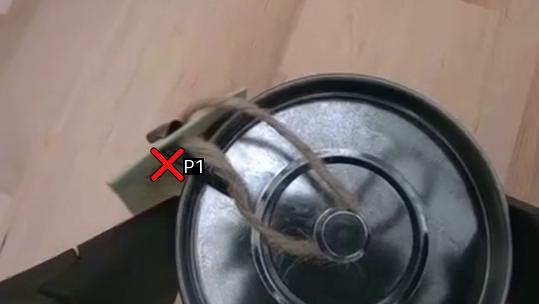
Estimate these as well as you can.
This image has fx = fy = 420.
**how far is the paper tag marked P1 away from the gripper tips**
Roughly 4.4 centimetres.

